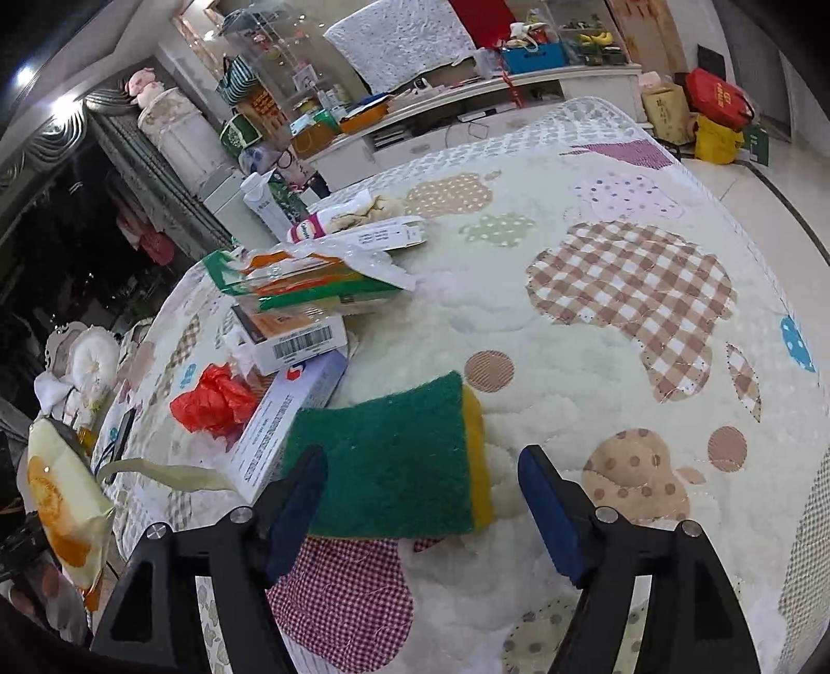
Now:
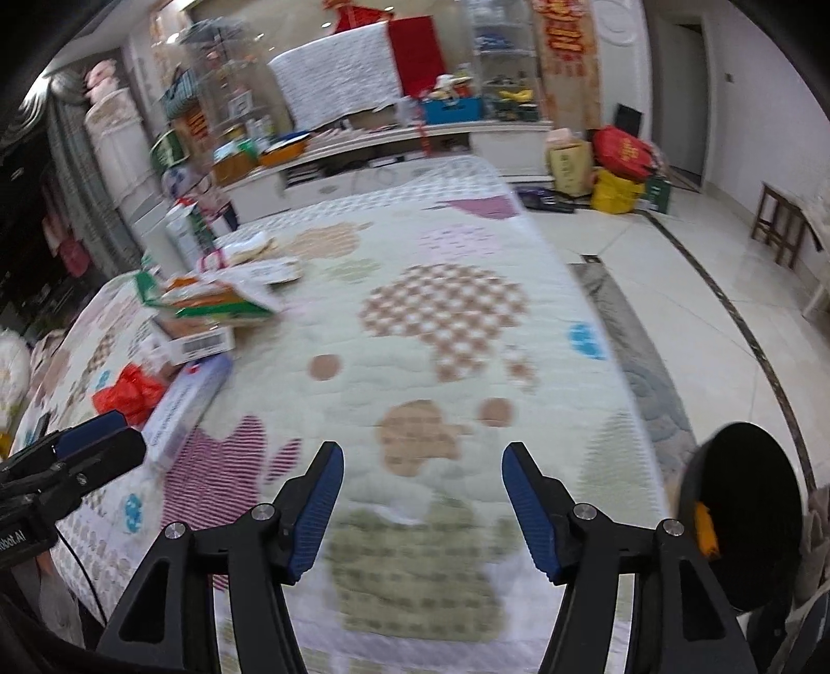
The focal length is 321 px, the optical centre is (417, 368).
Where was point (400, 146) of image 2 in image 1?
[489, 98]
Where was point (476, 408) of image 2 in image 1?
[707, 443]
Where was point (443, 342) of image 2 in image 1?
[650, 338]
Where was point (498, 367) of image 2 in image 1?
[724, 378]
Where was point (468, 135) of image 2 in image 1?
[558, 82]
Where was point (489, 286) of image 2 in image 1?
[686, 257]
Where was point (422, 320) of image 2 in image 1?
[615, 302]
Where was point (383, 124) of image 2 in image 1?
[463, 78]
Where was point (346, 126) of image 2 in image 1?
[425, 84]
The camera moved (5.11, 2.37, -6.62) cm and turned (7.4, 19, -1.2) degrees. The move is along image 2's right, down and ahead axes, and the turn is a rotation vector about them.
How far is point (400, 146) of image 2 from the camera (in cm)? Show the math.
Match in image 1: (489, 98)
Lens distortion: too large to triangulate
Estimated depth ≈ 146.3 cm
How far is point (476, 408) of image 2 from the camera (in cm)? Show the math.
Match in image 1: (707, 443)
Lens distortion: too large to triangulate
Estimated depth ≈ 18.7 cm
